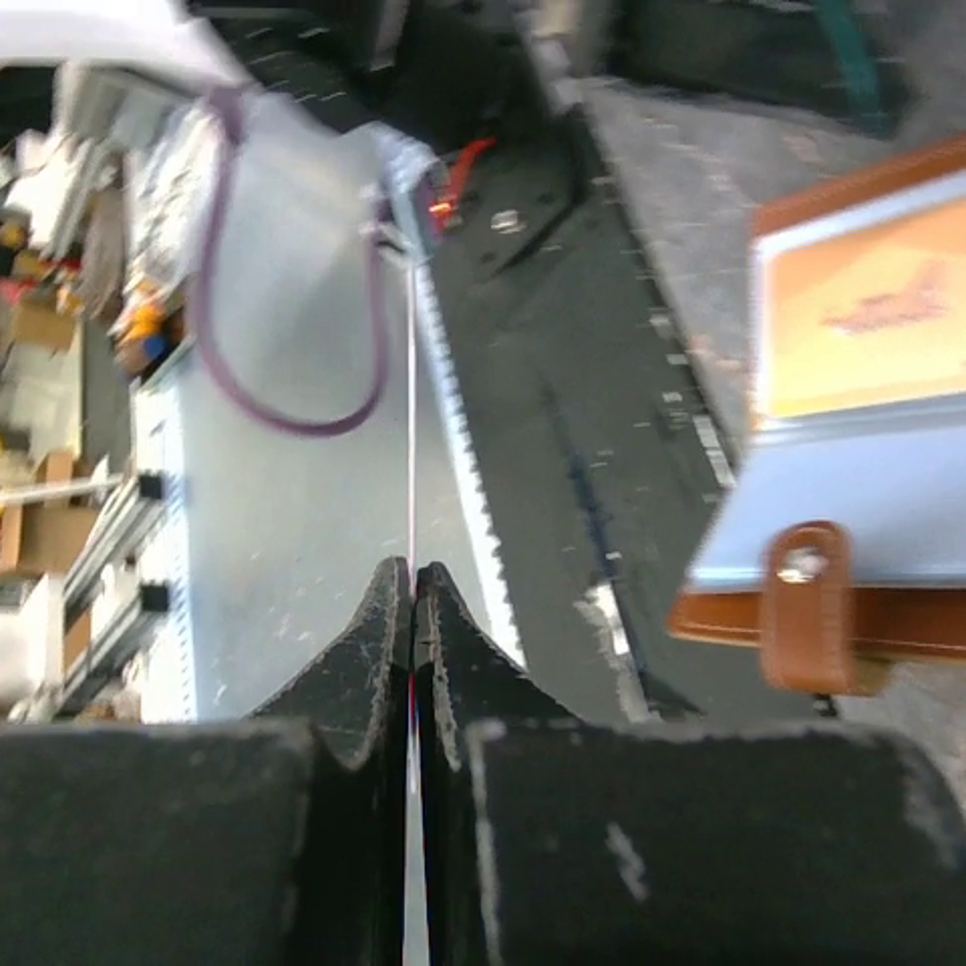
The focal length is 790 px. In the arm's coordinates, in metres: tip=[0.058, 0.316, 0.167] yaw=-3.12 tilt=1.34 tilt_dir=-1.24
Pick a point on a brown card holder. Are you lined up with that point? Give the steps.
Brown card holder: at (832, 634)
Going straight down, the gripper lands at: (723, 621)
Offset right in the image ≈ 0.036 m
Offset up in the image ≈ -0.008 m
Image right, in the arm's axes = (cos(yaw), sin(yaw)) = (cos(-3.12), sin(-3.12)) = (-1.000, -0.022)
Image up, in the arm's axes = (-sin(yaw), cos(yaw)) = (0.022, -1.000)
Move = offset right × image right + offset up × image up = 0.036 × (-1.000, -0.022) + (-0.008) × (0.022, -1.000) = (-0.036, 0.007) m
Target = tip + move = (0.058, 0.316) + (-0.036, 0.007) = (0.022, 0.323) m
Distance to move = √((-0.036)² + 0.007²) = 0.037 m
Lined up (within 0.02 m)? 0.037 ≥ 0.02, so no
